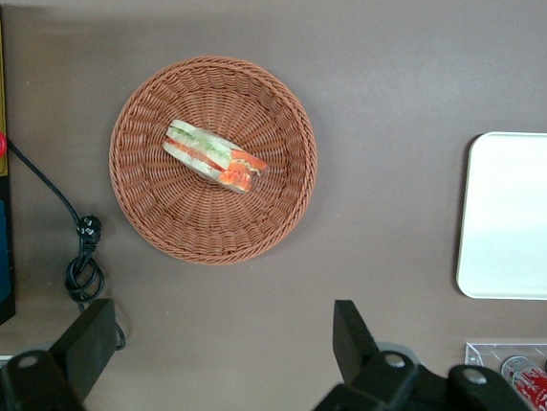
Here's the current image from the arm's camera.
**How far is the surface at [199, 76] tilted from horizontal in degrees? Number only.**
59

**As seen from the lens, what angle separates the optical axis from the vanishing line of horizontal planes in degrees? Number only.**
80

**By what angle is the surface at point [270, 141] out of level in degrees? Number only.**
2

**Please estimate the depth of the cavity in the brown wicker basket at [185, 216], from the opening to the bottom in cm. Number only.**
4.4

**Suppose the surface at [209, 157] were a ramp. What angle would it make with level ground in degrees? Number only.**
37

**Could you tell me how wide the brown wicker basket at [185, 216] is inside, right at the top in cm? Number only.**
27.2

